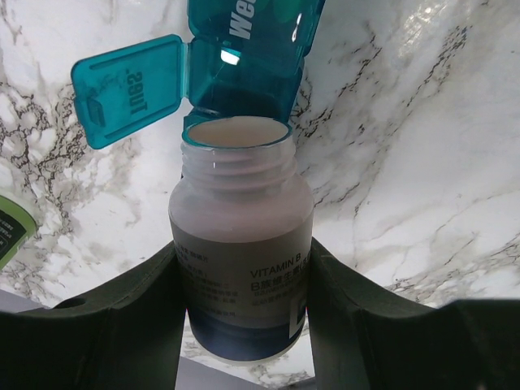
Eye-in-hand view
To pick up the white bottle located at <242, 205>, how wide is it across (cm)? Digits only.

4.5

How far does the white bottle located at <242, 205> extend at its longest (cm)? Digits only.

8.8

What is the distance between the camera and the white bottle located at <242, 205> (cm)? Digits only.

9.3

